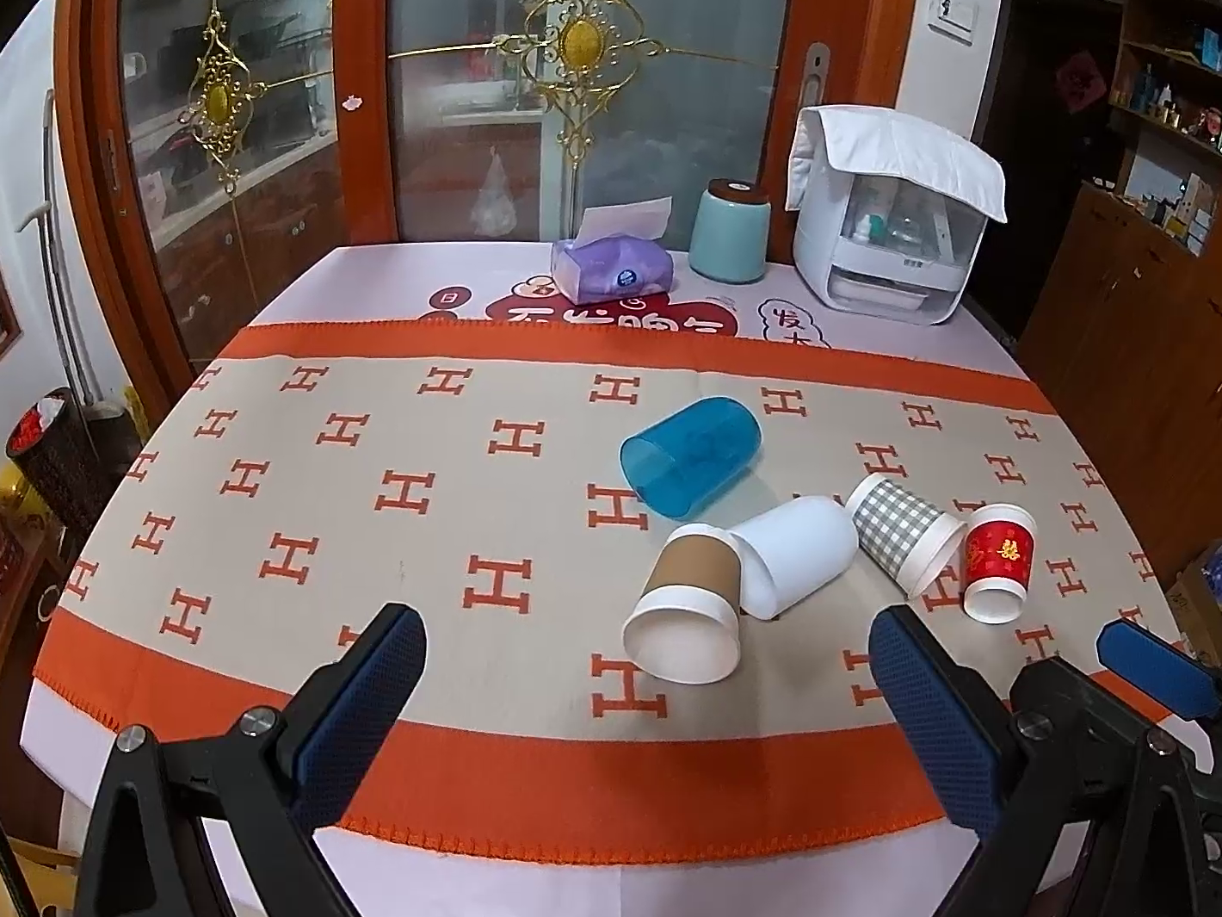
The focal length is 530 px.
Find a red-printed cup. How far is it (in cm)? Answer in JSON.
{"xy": [999, 542], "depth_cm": 34.0}
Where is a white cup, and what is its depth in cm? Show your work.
Location: (804, 542)
Edge pixels: (769, 510), (811, 593)
Size in pixels = √((811 − 769)² + (593 − 510)²) = 93 px
Real size ≈ 6.3 cm
Depth = focal length × real size ÷ size in pixels = 530 × 6.3 ÷ 93 = 35.9 cm
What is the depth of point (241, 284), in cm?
96.0
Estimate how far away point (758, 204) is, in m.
0.65
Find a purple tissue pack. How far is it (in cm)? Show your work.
Location: (617, 266)
Edge pixels: (551, 275), (671, 261)
Size in pixels = √((671 − 551)² + (275 − 261)²) = 121 px
Real size ≈ 15.5 cm
Depth = focal length × real size ÷ size in pixels = 530 × 15.5 ÷ 121 = 67.9 cm
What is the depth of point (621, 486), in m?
0.43
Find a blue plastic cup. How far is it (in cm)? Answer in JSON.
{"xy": [679, 464], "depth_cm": 37.5}
